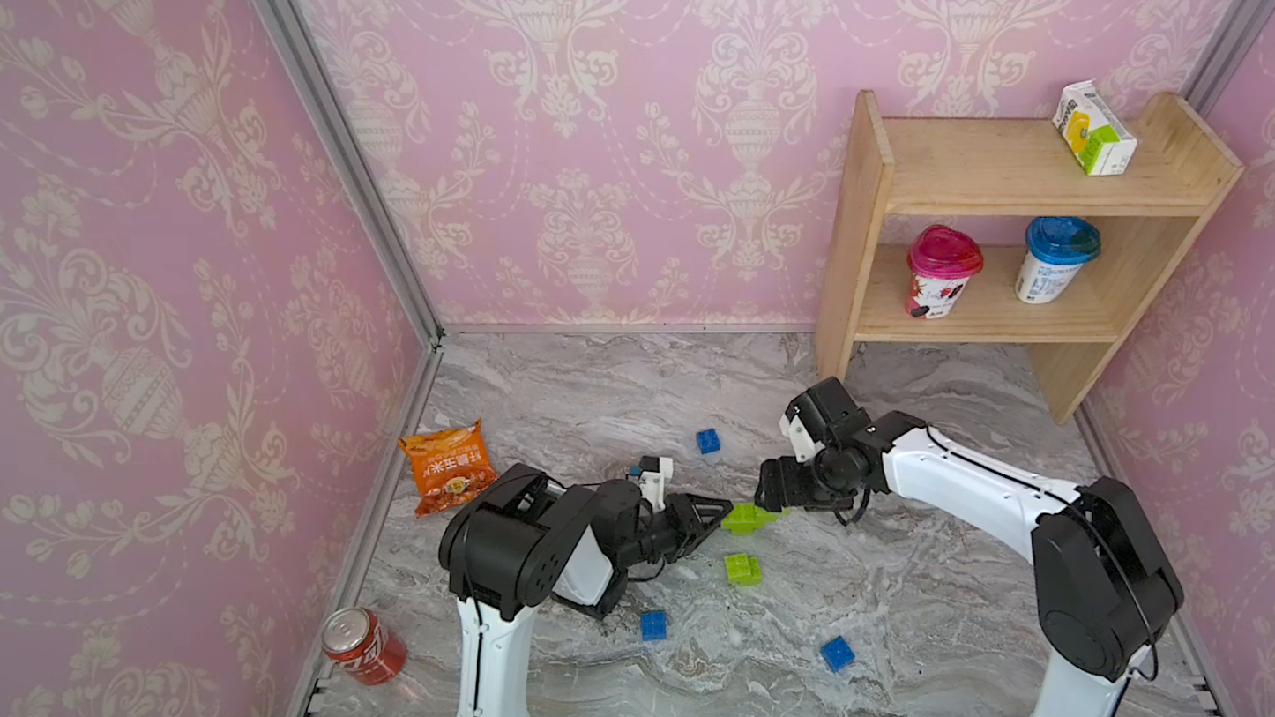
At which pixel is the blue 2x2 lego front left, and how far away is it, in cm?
(656, 627), 86.2 cm
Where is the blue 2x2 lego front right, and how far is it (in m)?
(837, 654), 0.838 m
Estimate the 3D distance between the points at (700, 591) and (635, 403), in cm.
35.1
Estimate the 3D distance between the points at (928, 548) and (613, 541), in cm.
46.4
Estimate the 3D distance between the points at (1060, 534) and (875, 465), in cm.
20.5
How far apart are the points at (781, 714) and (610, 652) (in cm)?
23.2
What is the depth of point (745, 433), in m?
1.08
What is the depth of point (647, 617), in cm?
88.0
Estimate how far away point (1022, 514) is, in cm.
52.3
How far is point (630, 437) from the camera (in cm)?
107.5
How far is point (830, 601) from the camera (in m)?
0.90
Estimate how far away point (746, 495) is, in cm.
100.8
